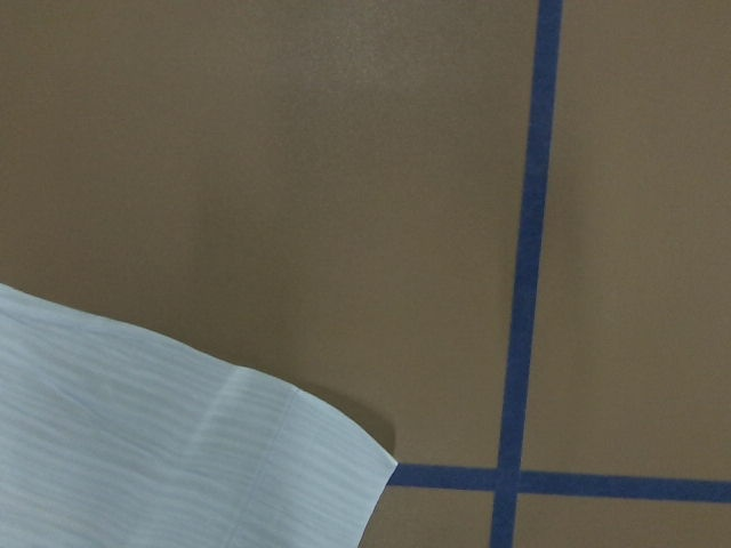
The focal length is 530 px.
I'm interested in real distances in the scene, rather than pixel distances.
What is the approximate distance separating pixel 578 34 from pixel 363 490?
210mm

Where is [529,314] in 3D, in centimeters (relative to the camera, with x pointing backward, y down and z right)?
(-22.3, 1.8, 6.8)

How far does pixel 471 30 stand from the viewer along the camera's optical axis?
21.7 centimetres

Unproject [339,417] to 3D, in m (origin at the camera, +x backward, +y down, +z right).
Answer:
(-0.219, 0.060, -0.011)

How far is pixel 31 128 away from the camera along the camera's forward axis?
21.2cm

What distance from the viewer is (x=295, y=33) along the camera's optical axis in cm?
21.5

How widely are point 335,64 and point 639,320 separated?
16.7 centimetres

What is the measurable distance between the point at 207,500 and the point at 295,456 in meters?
0.04

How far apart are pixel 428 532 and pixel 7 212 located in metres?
0.22

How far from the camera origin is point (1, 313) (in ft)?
0.70

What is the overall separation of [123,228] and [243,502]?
0.406 feet

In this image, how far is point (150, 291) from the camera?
21.7cm

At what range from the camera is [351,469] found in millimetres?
221

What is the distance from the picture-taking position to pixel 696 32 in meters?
0.22

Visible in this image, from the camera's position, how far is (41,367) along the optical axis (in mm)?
215

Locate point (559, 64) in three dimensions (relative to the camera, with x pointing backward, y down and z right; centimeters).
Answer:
(-21.9, -8.6, 8.0)

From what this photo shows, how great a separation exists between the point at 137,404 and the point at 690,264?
0.787 feet

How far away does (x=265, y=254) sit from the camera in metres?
0.22
